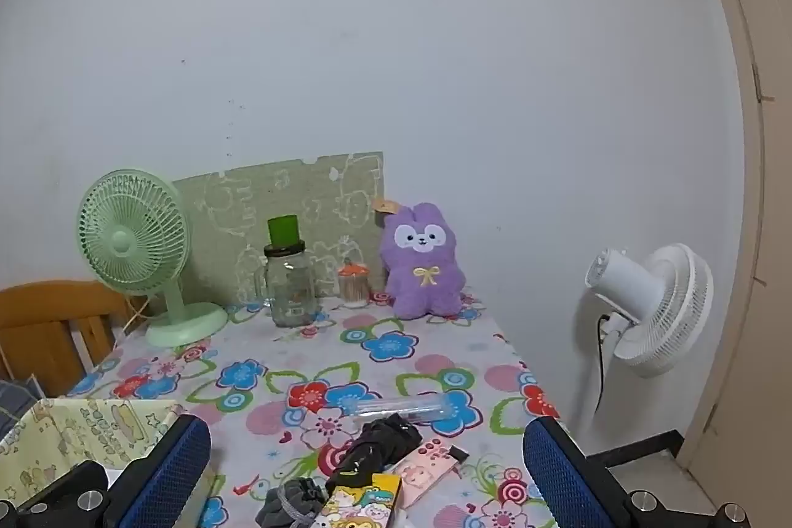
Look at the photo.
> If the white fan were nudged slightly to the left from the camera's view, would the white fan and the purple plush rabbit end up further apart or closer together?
Closer together.
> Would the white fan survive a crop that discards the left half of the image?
Yes.
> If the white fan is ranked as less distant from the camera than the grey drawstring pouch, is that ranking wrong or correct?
Wrong.
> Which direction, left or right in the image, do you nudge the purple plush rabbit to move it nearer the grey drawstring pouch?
Left.
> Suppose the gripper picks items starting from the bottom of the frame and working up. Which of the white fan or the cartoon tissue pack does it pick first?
The cartoon tissue pack.
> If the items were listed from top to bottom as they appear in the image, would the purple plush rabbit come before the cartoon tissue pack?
Yes.
